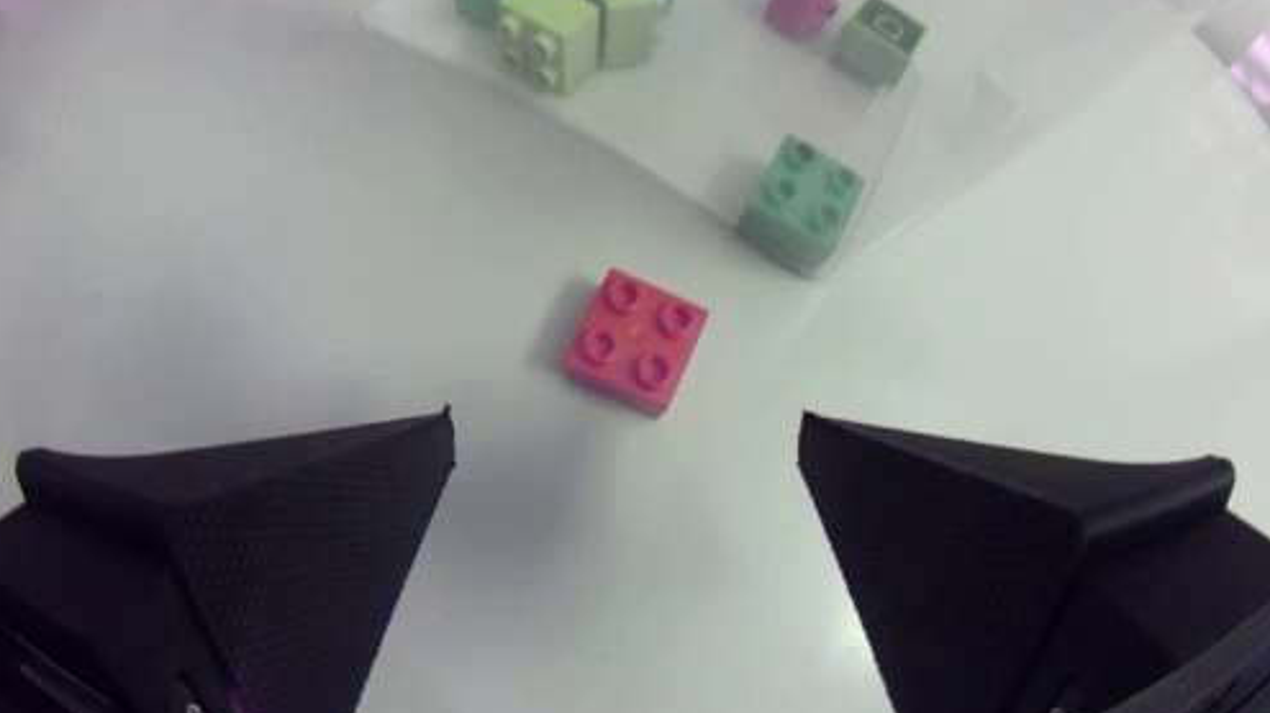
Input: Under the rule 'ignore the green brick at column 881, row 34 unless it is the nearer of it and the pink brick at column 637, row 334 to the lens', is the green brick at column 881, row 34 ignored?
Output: no
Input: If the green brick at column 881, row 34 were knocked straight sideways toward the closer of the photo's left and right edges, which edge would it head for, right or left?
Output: right
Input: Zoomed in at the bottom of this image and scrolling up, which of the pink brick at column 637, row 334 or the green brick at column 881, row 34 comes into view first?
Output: the pink brick
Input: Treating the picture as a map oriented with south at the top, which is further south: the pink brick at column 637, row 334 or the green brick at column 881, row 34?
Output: the green brick
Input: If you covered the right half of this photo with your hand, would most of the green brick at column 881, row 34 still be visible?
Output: no
